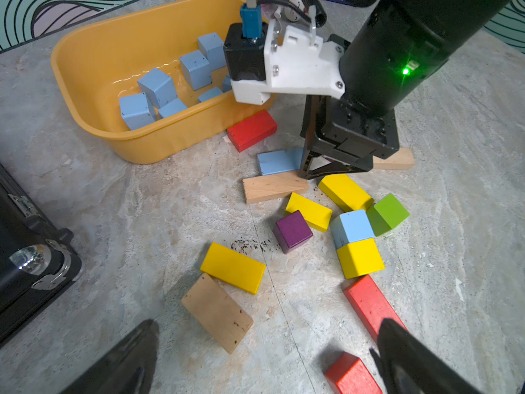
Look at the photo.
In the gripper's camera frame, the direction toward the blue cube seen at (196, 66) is up.
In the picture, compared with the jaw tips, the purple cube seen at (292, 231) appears higher.
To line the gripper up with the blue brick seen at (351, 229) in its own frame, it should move 0.086 m to the right and 0.039 m down.
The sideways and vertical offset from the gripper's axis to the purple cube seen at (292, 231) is 0.025 m to the right and 0.039 m down.
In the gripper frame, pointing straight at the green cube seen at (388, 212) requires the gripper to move down.
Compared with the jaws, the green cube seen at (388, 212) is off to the right.
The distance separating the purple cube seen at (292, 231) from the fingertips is 0.131 m.
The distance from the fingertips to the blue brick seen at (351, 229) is 0.160 m.
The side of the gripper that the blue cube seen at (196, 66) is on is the left.
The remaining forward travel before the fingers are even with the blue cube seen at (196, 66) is 0.273 m.
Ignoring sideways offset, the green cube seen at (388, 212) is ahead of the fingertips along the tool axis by 0.145 m.
